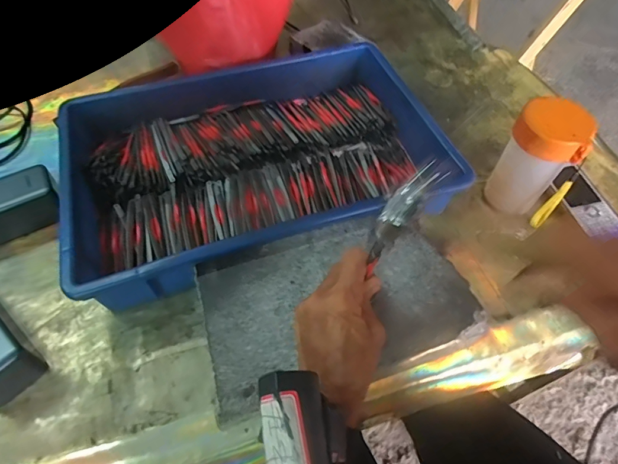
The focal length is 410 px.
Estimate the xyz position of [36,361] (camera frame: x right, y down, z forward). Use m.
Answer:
(-0.252, 0.120, 0.375)

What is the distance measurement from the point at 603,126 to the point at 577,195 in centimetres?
124.6

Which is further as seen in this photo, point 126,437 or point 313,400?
point 126,437

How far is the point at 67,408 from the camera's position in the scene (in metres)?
0.364

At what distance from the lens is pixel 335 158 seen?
1.686 ft

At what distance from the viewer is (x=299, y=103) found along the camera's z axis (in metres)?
0.597

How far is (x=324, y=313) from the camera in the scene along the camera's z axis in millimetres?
280

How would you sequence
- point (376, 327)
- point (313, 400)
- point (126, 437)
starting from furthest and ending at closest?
point (126, 437) > point (376, 327) > point (313, 400)

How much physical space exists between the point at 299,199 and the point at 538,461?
0.376m

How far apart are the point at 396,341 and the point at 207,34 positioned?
448 millimetres

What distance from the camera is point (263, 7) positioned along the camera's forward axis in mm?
548

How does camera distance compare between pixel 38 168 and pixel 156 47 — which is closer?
pixel 38 168

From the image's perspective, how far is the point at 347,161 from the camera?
0.511 metres

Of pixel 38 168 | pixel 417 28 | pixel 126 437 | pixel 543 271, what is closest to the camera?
pixel 543 271

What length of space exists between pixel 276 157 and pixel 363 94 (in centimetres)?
16.5

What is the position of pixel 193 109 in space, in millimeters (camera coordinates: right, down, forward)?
(-154, -164, 542)

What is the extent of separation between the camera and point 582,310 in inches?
7.83

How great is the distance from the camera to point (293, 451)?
218 millimetres

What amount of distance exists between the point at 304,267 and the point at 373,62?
0.337 meters

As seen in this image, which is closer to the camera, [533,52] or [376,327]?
[376,327]

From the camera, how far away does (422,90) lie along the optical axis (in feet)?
2.065

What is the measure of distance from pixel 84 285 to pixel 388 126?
0.409 metres

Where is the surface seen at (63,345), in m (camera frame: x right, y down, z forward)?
(-0.243, 0.112, 0.401)
